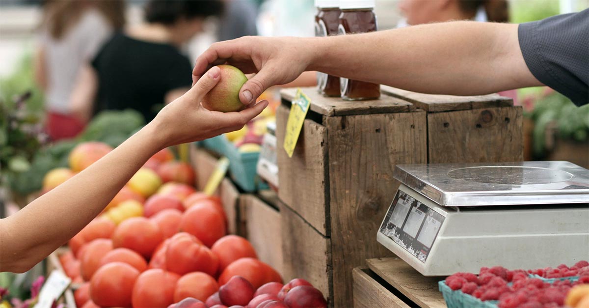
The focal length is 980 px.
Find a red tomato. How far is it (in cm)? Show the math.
Pixel: (189, 255)
Opposite edges: (167, 247), (218, 266)
Size in the image = √((218 - 167)² + (266 - 247)²) = 54 px
True size ≈ 8.9 cm
Depth = focal length × true size / size in the image = 980 × 8.9 / 54 = 161.5 cm
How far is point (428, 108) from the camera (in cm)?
141.0
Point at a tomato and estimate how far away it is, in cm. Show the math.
Pixel: (250, 272)
Opposite edges: (223, 270), (280, 275)
Size in the image = √((280 - 223)² + (275 - 270)²) = 57 px
True size ≈ 9.3 cm
Depth = focal length × true size / size in the image = 980 × 9.3 / 57 = 159.9 cm
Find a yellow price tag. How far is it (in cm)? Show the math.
Pixel: (295, 121)
Opposite edges: (288, 156), (302, 91)
Size in the image = √((302 - 288)² + (156 - 91)²) = 66 px
True size ≈ 10.1 cm
Depth = focal length × true size / size in the image = 980 × 10.1 / 66 = 150.0 cm
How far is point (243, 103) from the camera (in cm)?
133.8
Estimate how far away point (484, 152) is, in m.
1.431
